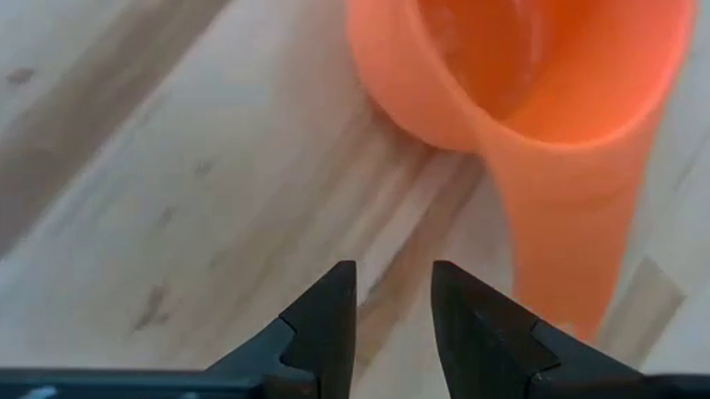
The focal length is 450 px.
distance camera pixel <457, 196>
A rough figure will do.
The camera is 16cm from pixel <457, 196>.
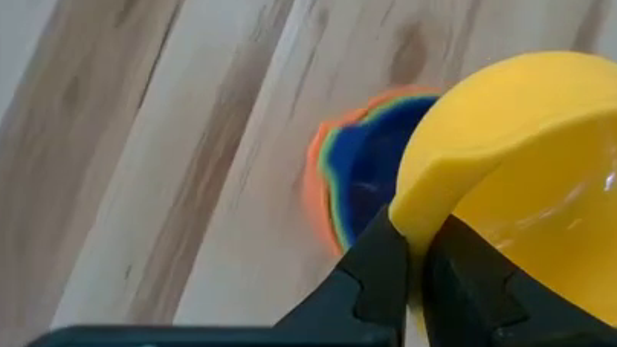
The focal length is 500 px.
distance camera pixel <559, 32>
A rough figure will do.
The camera is 27cm from pixel <559, 32>.
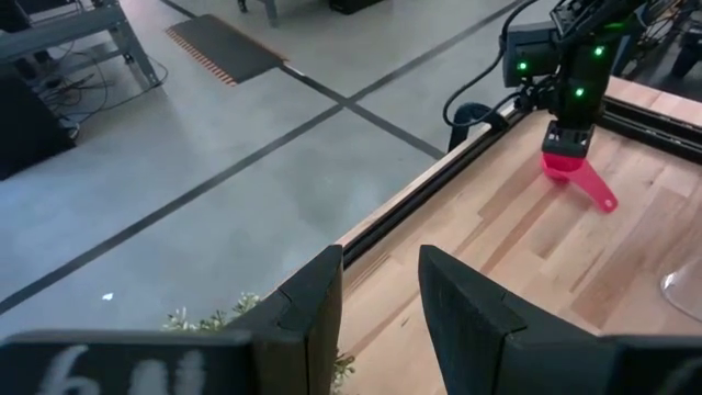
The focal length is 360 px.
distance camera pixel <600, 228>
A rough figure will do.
The camera is 50cm from pixel <600, 228>.
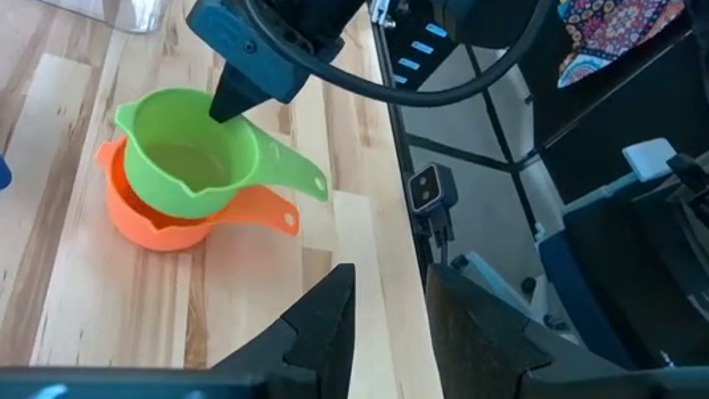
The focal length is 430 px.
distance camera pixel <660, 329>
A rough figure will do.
The camera is 113cm from pixel <660, 329>.
